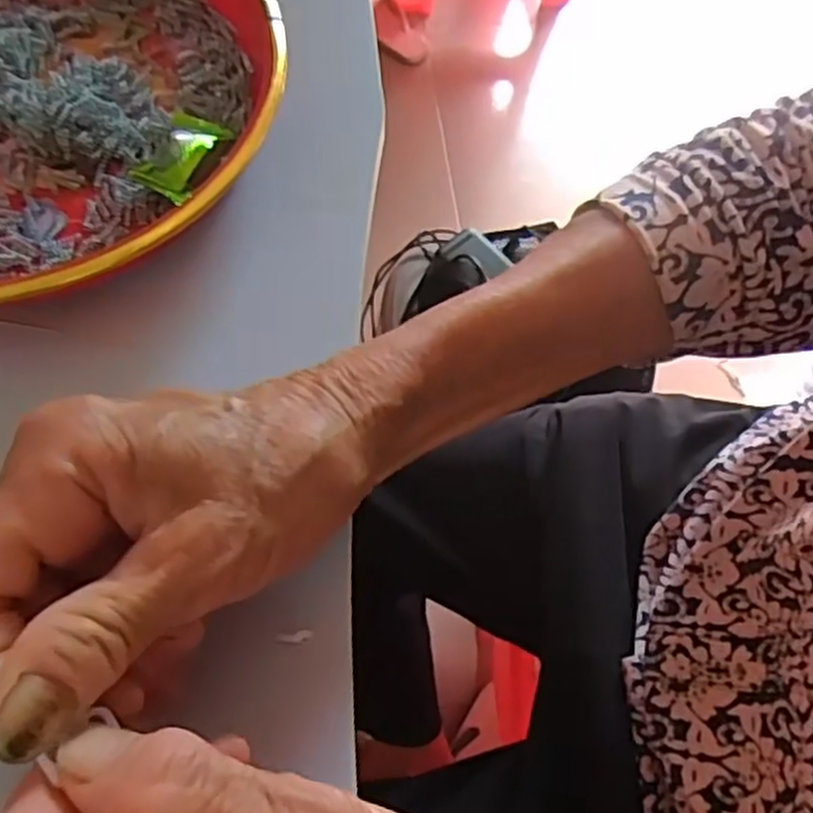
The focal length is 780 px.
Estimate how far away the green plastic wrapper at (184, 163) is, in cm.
30.0
